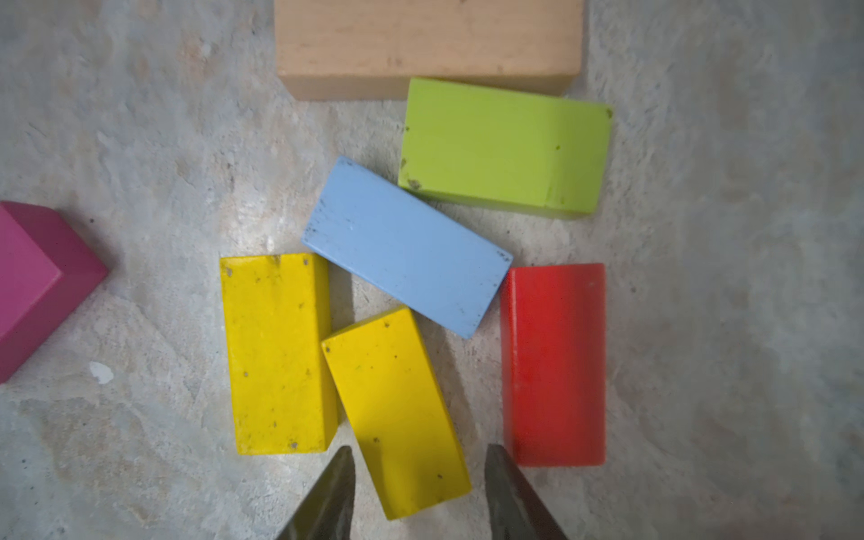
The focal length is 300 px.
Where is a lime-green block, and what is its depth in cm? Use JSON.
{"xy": [496, 149], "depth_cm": 9.2}
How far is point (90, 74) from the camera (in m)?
0.11
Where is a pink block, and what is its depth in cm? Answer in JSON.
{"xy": [64, 267], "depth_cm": 9.8}
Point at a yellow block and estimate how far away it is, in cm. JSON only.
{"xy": [376, 355], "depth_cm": 9.6}
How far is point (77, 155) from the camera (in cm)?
10.8
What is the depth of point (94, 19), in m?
0.10
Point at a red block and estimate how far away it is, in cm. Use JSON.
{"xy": [553, 299], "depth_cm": 9.4}
